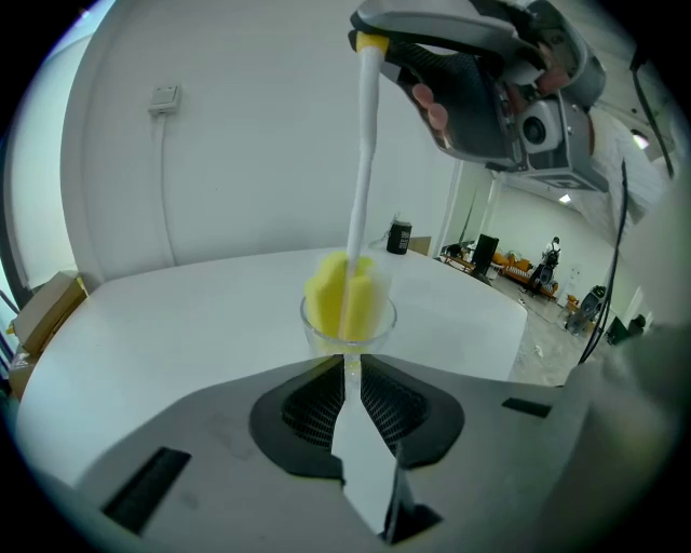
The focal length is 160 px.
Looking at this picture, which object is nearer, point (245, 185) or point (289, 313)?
point (289, 313)

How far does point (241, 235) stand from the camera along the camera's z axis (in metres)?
0.478

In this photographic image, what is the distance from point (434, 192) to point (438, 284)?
103.5 centimetres

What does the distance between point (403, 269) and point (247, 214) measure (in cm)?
52.5

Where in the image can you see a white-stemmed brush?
(365,162)

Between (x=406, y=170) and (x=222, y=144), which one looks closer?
(x=222, y=144)

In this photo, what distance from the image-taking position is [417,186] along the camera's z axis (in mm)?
913

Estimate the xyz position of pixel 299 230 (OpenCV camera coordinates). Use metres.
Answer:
(-0.180, -0.175, 0.593)

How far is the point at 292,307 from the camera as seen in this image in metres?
0.289

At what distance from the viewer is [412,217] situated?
1.015 metres

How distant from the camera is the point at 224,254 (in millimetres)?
467

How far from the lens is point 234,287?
31.8 cm

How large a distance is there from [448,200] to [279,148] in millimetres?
1490

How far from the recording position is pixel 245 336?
21.7 cm

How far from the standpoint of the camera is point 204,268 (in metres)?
0.370

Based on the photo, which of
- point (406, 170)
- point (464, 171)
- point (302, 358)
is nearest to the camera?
point (302, 358)

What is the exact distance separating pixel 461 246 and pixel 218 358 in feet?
11.085

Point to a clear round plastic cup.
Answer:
(349, 333)

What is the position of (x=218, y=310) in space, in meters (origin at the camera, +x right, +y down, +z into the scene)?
(-0.236, 0.062, 0.251)
